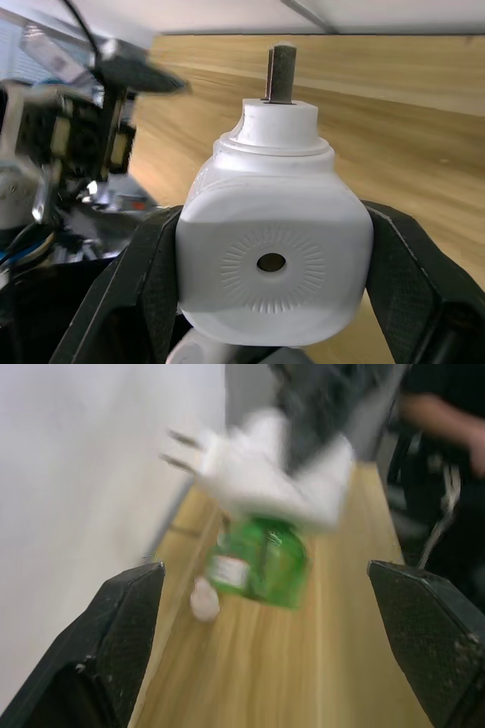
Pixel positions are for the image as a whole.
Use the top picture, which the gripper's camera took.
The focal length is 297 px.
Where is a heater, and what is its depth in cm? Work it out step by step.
Pixel: (273, 259)
Edges: (274, 46), (274, 345)
Apparent size = 345 - 46 = 299 px
True size ≈ 8.7 cm
Distance = focal length · true size / apparent size = 297 · 8.7 / 299 = 8.6 cm
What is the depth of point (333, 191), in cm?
7.6
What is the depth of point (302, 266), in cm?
8.2
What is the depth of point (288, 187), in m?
0.075
